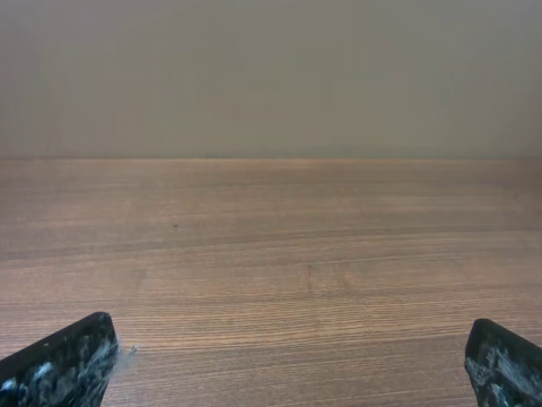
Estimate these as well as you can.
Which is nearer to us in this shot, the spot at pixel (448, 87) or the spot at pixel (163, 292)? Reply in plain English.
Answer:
Of the spot at pixel (448, 87) and the spot at pixel (163, 292), the lower depth value goes to the spot at pixel (163, 292).
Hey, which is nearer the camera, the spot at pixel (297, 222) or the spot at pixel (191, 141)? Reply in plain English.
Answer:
Weighing the spot at pixel (297, 222) against the spot at pixel (191, 141) for camera distance, the nearer is the spot at pixel (297, 222).
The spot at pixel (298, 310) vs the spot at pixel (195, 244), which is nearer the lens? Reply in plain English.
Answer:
Of the spot at pixel (195, 244) and the spot at pixel (298, 310), the one nearer the lens is the spot at pixel (298, 310).
